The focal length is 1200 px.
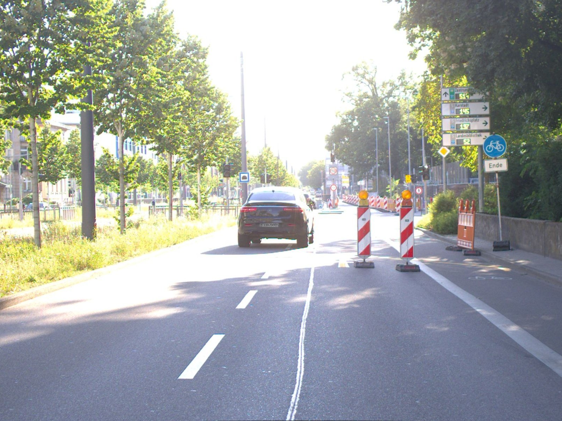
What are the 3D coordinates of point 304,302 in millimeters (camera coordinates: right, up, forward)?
(332, -1319, 17255)

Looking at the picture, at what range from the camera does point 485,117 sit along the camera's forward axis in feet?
147

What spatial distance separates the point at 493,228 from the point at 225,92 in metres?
11.9

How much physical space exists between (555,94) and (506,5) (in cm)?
525

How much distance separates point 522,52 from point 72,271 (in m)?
10.9

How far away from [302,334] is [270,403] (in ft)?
14.8

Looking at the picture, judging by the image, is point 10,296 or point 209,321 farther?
point 10,296

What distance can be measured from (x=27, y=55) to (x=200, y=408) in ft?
48.8

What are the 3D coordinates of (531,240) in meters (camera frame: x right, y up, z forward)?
(6.31, -0.75, 30.23)

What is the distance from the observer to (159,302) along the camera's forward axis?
56.5 ft

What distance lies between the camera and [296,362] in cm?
1108

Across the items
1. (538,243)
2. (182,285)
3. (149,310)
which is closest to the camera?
(149,310)

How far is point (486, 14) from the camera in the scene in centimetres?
2562

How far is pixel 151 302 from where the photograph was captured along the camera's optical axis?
56.6ft

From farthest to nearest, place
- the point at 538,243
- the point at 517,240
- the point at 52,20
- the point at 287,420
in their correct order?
the point at 517,240 > the point at 538,243 > the point at 52,20 > the point at 287,420

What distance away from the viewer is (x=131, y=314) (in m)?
15.5

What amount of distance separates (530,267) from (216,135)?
98.4ft

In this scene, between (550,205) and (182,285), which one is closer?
(182,285)

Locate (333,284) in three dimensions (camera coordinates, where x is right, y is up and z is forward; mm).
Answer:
(898, -1268, 20637)

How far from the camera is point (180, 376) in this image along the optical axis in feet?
33.3

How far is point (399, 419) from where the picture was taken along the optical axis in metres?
8.30

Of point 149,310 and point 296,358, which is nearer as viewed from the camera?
point 296,358

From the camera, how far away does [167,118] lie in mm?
32943
